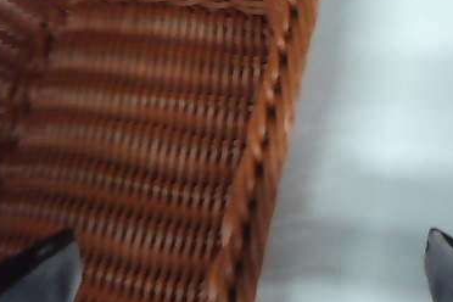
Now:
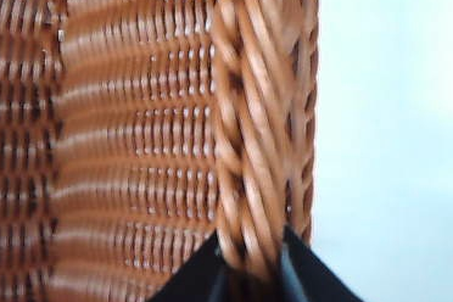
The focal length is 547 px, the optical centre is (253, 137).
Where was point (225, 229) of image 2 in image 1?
moved
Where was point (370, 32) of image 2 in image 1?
out of view
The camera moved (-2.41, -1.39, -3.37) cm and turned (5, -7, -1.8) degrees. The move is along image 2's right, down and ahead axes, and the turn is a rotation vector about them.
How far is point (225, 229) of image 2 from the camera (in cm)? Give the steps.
In image 1: it moved, so can't triangulate
Depth by eye ≈ 11.3 cm
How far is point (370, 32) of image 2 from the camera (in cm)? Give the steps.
In image 1: out of view, so can't triangulate
Depth by eye ≈ 32.8 cm
